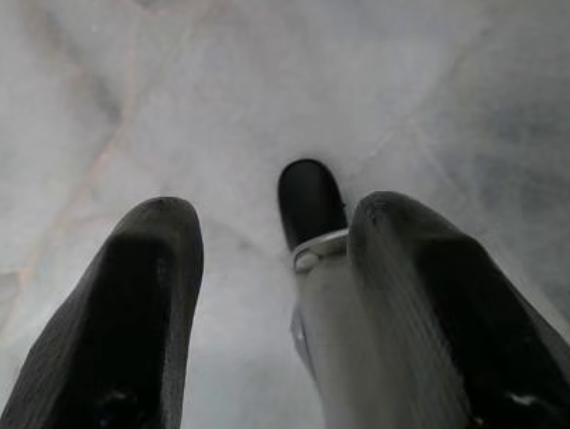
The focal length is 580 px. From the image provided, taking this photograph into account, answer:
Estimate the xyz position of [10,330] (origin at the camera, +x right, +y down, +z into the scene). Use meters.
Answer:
(-0.351, 0.149, 0.714)

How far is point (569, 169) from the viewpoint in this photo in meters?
0.664

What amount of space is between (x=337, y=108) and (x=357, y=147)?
5.1 centimetres

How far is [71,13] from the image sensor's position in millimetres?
674

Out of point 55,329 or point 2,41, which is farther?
point 2,41

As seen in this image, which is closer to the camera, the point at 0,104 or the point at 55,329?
the point at 55,329

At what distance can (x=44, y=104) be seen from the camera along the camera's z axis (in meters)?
0.684

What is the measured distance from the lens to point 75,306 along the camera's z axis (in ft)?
0.217

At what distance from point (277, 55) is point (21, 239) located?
39.2 cm

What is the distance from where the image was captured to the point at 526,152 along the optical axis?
26.16 inches

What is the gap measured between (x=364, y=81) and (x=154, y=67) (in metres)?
0.248

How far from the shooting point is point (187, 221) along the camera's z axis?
8.9 cm

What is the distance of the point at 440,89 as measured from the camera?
0.662 m

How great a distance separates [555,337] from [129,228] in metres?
0.055

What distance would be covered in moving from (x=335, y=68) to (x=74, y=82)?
0.318 meters

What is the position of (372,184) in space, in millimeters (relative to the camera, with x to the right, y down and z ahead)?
(99, -35, 674)

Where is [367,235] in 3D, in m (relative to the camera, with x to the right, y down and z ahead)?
(0.013, 0.003, 0.093)

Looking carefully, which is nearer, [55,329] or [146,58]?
[55,329]

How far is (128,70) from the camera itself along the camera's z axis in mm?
674

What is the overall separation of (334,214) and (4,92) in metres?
0.436

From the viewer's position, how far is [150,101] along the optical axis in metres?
0.676
